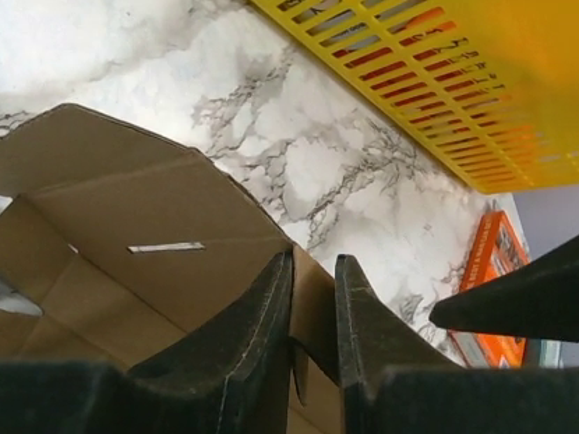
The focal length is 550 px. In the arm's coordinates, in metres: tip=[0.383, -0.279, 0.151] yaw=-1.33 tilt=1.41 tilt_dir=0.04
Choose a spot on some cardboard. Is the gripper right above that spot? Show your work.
Cardboard: pixel (126, 235)
Where the gripper would land: (77, 329)
Offset right in the picture: about -0.015 m, ignoring height (the point only appears right of the landing spot because of the viewpoint)
Offset up in the picture: about 0.024 m
Picture right, in the arm's axes = (cos(yaw), sin(yaw)) = (cos(-1.33), sin(-1.33)) = (0.238, -0.971)
Picture up, in the arm's axes = (-sin(yaw), cos(yaw)) = (0.971, 0.238)
Move = offset right * picture right + offset up * picture up = -0.015 * (0.238, -0.971) + 0.024 * (0.971, 0.238) = (0.020, 0.020) m
Target = tip + move = (0.383, -0.279) + (0.020, 0.020) = (0.403, -0.259) m
Distance to move = sqrt(0.020^2 + 0.020^2) = 0.028 m
Lined up (within 0.02 m)? 0.028 >= 0.02, so no
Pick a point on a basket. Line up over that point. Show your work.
Basket: pixel (507, 3)
Where the gripper would land: (77, 329)
Offset right in the picture: about 0.145 m
Offset up in the picture: about 0.195 m
Picture right, in the arm's axes = (cos(yaw), sin(yaw)) = (cos(-1.33), sin(-1.33)) = (0.238, -0.971)
Picture up, in the arm's axes = (-sin(yaw), cos(yaw)) = (0.971, 0.238)
Move = offset right * picture right + offset up * picture up = 0.145 * (0.238, -0.971) + 0.195 * (0.971, 0.238) = (0.224, -0.094) m
Target = tip + move = (0.383, -0.279) + (0.224, -0.094) = (0.607, -0.373) m
Distance to move = sqrt(0.224^2 + (-0.094)^2) = 0.243 m
Lined up before moving (within 0.02 m)? 0.243 >= 0.02, so no
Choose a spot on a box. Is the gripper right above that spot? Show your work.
Box: pixel (497, 254)
Where the gripper would land: (77, 329)
Offset right in the picture: about 0.393 m
Offset up in the picture: about 0.133 m
Picture right, in the arm's axes = (cos(yaw), sin(yaw)) = (cos(-1.33), sin(-1.33)) = (0.238, -0.971)
Picture up, in the arm's axes = (-sin(yaw), cos(yaw)) = (0.971, 0.238)
Move = offset right * picture right + offset up * picture up = 0.393 * (0.238, -0.971) + 0.133 * (0.971, 0.238) = (0.223, -0.350) m
Target = tip + move = (0.383, -0.279) + (0.223, -0.350) = (0.606, -0.629) m
Distance to move = sqrt(0.223^2 + (-0.350)^2) = 0.415 m
Lined up (within 0.02 m)? 0.415 >= 0.02, so no
